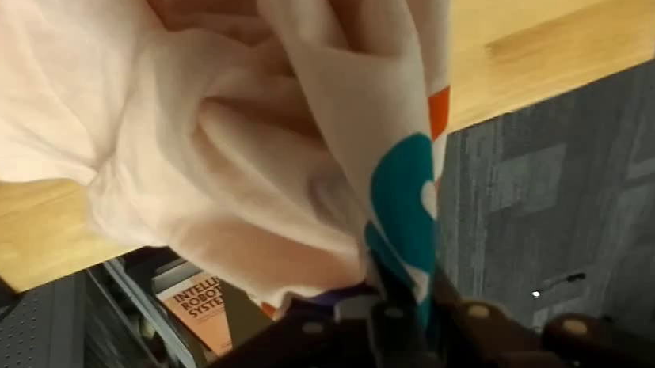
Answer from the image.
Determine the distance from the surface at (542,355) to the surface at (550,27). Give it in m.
0.388 m
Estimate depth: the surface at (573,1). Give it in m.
0.434 m
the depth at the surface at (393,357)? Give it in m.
0.103 m
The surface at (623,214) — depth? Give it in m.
2.191 m
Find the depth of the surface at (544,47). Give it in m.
0.451 m
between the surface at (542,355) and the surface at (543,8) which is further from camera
the surface at (543,8)
